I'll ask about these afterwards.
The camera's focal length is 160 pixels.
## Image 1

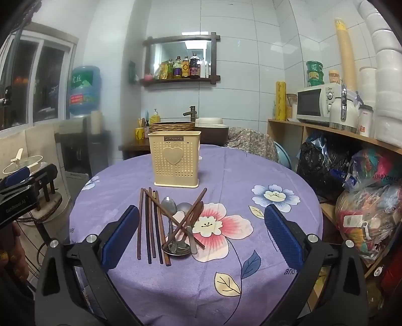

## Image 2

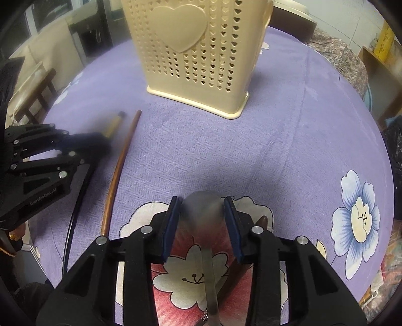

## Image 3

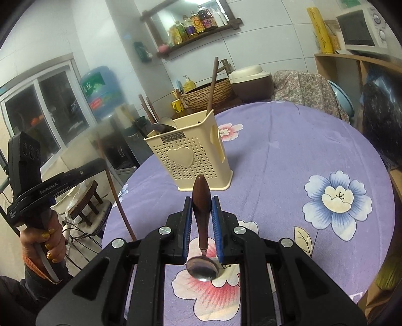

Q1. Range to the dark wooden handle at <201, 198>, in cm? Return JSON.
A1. {"answer_cm": 11.3}

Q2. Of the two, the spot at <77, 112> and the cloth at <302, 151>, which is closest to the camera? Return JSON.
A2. {"answer": "cloth at <302, 151>"}

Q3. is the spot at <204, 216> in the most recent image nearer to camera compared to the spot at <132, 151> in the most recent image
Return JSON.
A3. {"answer": true}

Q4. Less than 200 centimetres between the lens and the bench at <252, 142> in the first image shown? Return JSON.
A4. {"answer": true}

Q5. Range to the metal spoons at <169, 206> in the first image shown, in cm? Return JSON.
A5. {"answer_cm": 32.5}

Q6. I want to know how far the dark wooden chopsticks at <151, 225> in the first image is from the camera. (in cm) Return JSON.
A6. {"answer_cm": 27.7}

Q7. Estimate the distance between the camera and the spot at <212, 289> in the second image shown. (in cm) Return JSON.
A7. {"answer_cm": 9.5}

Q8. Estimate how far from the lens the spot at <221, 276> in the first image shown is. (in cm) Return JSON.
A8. {"answer_cm": 17.3}

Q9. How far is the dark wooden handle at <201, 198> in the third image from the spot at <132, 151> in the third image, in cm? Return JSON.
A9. {"answer_cm": 106.9}

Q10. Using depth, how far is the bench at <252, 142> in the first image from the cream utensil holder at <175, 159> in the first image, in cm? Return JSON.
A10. {"answer_cm": 74.0}

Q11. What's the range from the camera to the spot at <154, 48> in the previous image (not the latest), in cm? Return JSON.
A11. {"answer_cm": 12.1}

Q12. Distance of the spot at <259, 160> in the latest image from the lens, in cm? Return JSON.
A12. {"answer_cm": 34.8}

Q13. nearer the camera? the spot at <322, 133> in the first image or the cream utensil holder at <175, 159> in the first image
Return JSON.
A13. {"answer": "cream utensil holder at <175, 159> in the first image"}

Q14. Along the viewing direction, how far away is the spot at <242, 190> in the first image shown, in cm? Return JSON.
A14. {"answer_cm": 42.5}

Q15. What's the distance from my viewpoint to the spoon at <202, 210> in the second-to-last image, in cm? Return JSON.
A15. {"answer_cm": 12.2}

